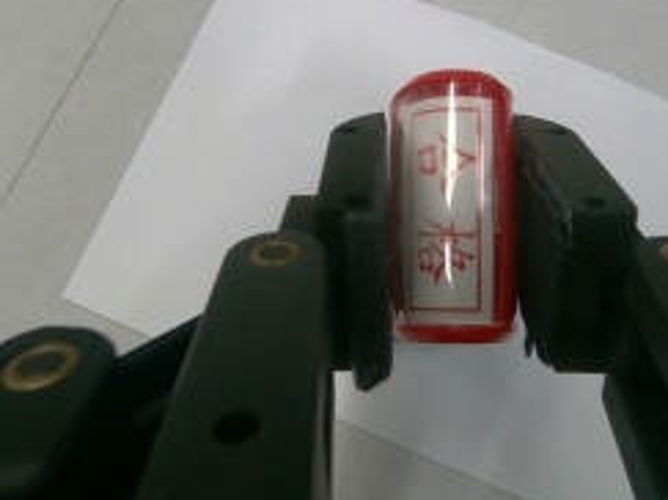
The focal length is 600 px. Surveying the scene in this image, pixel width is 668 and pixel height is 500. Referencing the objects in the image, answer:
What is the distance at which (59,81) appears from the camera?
0.152 metres

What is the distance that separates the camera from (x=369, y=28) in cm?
14.8

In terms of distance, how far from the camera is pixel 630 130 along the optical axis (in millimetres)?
141

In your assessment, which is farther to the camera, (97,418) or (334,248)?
(334,248)

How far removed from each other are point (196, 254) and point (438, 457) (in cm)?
7.3

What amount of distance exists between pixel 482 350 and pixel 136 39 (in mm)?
113

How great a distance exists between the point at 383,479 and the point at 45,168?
0.107 m

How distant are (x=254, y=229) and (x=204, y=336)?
0.256 ft

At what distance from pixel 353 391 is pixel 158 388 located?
68 millimetres

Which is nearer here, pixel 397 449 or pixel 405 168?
pixel 405 168

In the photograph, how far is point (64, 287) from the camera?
0.477 feet

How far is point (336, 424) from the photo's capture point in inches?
5.43

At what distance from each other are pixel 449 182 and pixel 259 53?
72mm

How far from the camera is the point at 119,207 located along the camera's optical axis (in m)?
0.147

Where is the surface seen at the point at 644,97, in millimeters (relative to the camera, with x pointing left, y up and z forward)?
(-79, 39, 142)

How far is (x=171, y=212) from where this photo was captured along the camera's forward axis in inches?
5.73

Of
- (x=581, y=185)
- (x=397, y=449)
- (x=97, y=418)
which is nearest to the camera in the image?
(x=97, y=418)

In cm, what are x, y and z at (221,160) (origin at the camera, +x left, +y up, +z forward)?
(2.6, 2.1, 14.6)

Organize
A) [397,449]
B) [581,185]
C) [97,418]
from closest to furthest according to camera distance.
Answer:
[97,418]
[581,185]
[397,449]

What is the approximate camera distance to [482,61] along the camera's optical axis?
0.145 m

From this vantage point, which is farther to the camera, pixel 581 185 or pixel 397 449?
pixel 397 449

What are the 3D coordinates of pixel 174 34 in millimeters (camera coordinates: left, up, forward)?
(39, 54, 151)

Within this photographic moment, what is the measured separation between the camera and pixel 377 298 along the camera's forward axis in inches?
3.46
